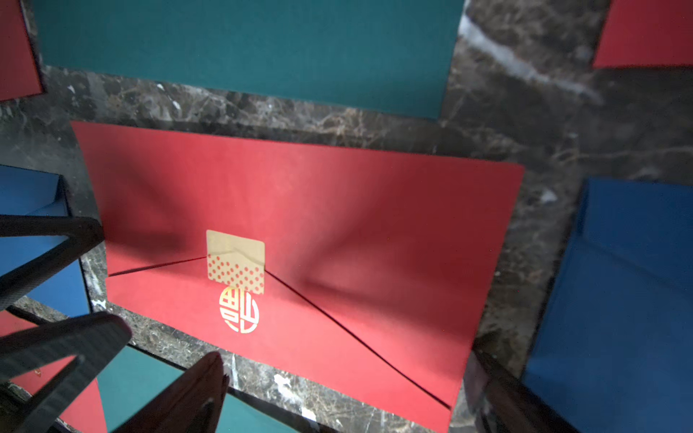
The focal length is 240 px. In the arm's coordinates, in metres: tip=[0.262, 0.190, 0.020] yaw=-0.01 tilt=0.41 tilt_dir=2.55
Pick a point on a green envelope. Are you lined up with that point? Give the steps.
Green envelope: at (352, 53)
Where the gripper would land: (356, 335)
Gap right in the picture ≈ -0.003 m
Gap up in the picture ≈ 0.105 m
Picture right, in the arm's axes = (cos(yaw), sin(yaw)) = (cos(-0.01), sin(-0.01)) = (1.000, -0.010)
Picture up, in the arm's axes = (-sin(yaw), cos(yaw)) = (0.010, 1.000)
Move = gap right × picture right + gap up × picture up = -0.003 × (1.000, -0.010) + 0.105 × (0.010, 1.000) = (-0.002, 0.105) m
Target = tip + move = (0.262, 0.190) + (-0.002, 0.105) = (0.260, 0.295) m
Distance to move = √((-0.002)² + 0.105²) = 0.105 m
Lined up (within 0.02 m)? 0.105 ≥ 0.02, so no
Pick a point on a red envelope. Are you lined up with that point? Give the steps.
Red envelope: at (381, 229)
Where the gripper would land: (356, 335)
Gap right in the picture ≈ 0.010 m
Gap up in the picture ≈ 0.047 m
Picture right, in the arm's axes = (cos(yaw), sin(yaw)) = (cos(-0.01), sin(-0.01)) = (1.000, -0.010)
Picture up, in the arm's axes = (-sin(yaw), cos(yaw)) = (0.010, 1.000)
Move = gap right × picture right + gap up × picture up = 0.010 × (1.000, -0.010) + 0.047 × (0.010, 1.000) = (0.010, 0.047) m
Target = tip + move = (0.262, 0.190) + (0.010, 0.047) = (0.272, 0.237) m
Distance to move = √(0.010² + 0.047²) = 0.048 m
Lined up (within 0.02 m)? 0.048 ≥ 0.02, so no
